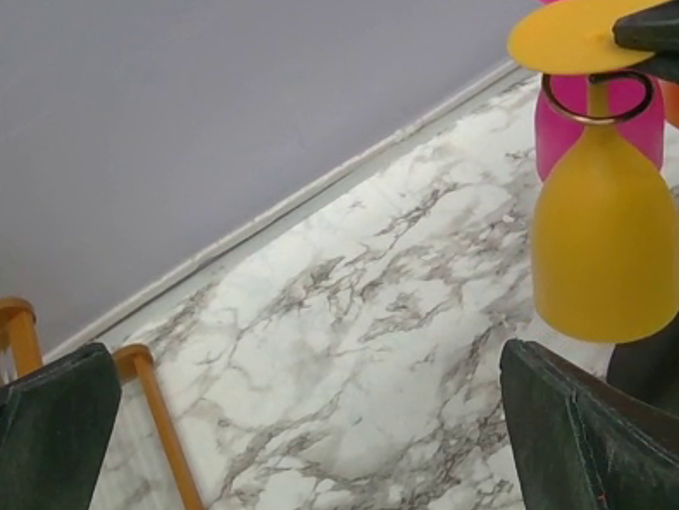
depth reading for pixel (87, 30):
54 cm.
pixel (376, 493) / pixel (262, 145) distance:
36 cm.
Distance (pixel (307, 211), pixel (102, 491)):
35 cm.
pixel (376, 493) z distance from camera:
56 cm.
lens-to-pixel (626, 245) distance:
34 cm.
shallower of pixel (102, 491) and pixel (474, 123):
Pixel (102, 491).
pixel (262, 145) distance to camera:
71 cm.
pixel (307, 211) depth from viewpoint:
75 cm.
